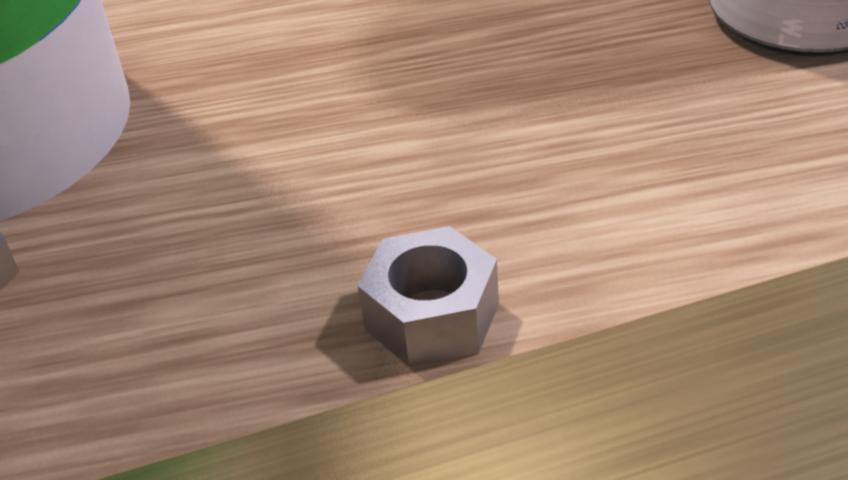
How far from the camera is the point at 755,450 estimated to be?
20.1 centimetres

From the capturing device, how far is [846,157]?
276 millimetres

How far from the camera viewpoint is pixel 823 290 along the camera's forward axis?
0.23 metres

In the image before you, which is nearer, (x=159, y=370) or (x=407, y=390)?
(x=407, y=390)

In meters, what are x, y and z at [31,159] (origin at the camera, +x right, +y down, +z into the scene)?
(-0.096, -0.020, 0.279)

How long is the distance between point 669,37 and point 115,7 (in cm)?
16.9

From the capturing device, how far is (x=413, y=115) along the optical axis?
30.3cm

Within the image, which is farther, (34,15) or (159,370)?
(34,15)

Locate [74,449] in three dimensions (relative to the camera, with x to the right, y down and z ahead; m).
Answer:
(-0.070, 0.042, 0.228)

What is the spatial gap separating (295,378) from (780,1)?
160mm

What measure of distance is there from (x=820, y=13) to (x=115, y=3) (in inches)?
8.23

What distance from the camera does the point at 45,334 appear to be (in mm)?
253

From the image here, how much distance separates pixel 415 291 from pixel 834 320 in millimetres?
87

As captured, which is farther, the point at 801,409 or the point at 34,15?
the point at 34,15

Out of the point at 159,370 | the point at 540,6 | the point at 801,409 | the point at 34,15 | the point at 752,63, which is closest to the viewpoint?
the point at 801,409

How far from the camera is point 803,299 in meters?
0.23

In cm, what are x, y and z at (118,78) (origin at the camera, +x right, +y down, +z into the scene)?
(-8.2, -4.3, 30.7)

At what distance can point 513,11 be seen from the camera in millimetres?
337

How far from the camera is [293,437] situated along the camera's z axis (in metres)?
0.21

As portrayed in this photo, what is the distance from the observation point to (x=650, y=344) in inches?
8.70

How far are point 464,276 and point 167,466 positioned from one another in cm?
7.4

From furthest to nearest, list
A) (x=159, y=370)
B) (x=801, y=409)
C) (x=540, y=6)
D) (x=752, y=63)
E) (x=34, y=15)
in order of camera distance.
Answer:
(x=540, y=6) → (x=752, y=63) → (x=34, y=15) → (x=159, y=370) → (x=801, y=409)

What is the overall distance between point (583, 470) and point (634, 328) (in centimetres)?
3.6
